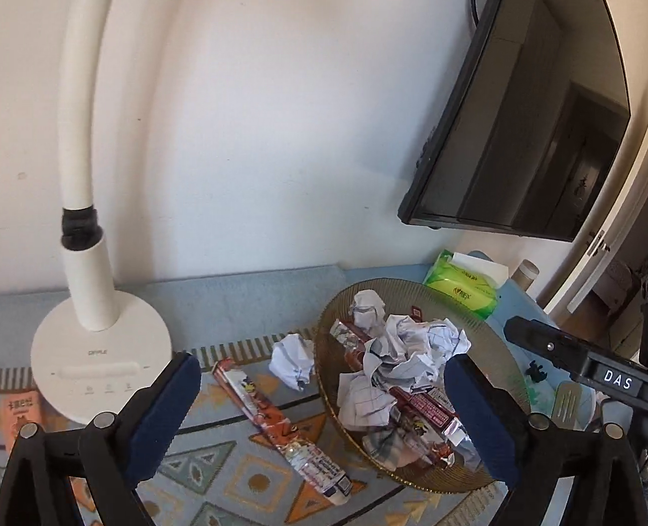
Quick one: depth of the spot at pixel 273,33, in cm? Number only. 22.6
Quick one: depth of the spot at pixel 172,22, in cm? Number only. 17.8
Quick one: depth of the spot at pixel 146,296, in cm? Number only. 31.8
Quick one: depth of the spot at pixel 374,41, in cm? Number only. 27.0
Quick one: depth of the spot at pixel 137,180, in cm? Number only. 25.9
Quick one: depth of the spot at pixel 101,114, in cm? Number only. 19.8
